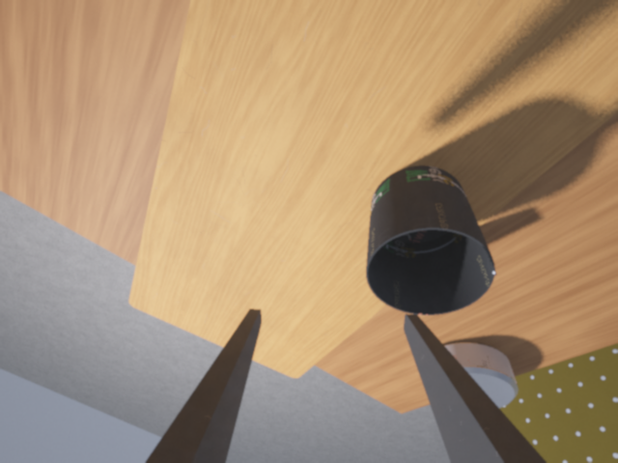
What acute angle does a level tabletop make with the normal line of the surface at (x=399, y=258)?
About 1 deg.
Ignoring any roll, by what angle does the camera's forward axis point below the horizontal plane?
About 51 deg.
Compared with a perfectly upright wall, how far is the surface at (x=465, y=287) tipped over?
About 0 deg.
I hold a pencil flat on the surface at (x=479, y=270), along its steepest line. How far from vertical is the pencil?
About 0 deg.
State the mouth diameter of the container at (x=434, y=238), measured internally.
About 6.9 centimetres.
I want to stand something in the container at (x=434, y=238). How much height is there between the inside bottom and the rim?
About 7.2 centimetres.
